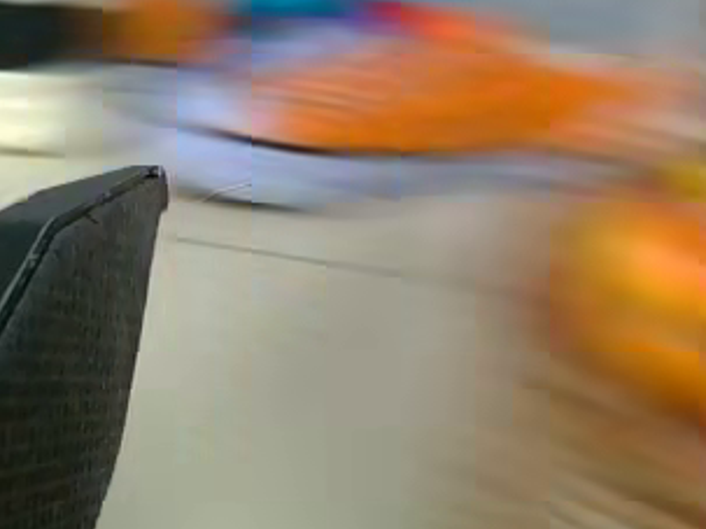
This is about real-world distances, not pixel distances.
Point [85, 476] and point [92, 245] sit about 0.02 metres from each other.
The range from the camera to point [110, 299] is 0.09 metres.
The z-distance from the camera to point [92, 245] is 0.08 metres.
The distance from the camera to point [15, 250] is 0.07 metres.
